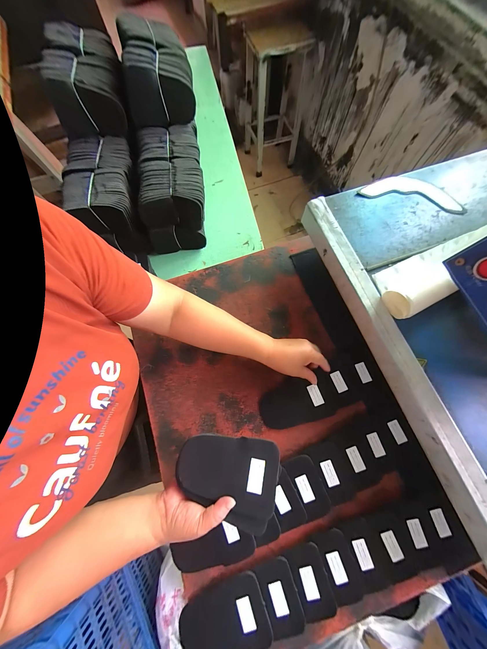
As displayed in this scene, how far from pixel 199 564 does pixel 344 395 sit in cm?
39.0

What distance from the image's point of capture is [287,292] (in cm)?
50.6

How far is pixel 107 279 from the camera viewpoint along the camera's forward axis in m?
0.25

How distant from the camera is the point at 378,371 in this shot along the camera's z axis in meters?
0.45

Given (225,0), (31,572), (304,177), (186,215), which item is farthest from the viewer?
(304,177)

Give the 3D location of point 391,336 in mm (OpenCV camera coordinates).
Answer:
(245, 20, 351)

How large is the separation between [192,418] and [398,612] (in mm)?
940

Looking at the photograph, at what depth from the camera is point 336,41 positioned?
1065mm

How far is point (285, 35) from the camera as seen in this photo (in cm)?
101.5

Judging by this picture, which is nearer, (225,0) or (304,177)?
(225,0)

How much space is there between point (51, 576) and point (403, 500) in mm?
531

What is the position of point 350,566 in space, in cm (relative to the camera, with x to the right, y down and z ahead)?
(17.5, 39.8, 34.9)

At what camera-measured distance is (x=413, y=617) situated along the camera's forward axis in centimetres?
65.0

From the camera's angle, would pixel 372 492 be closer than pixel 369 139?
Yes

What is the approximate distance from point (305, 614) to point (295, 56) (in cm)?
204.6

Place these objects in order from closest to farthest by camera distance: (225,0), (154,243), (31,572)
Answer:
(31,572) < (154,243) < (225,0)

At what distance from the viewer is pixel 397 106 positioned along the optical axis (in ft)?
3.14

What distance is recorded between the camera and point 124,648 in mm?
645

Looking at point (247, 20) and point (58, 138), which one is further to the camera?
point (58, 138)

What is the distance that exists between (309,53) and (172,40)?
3.488 feet

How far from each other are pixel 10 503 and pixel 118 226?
0.52 meters

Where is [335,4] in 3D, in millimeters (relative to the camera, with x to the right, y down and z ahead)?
(433, -1501, 997)

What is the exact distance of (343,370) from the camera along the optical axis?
1.463 feet
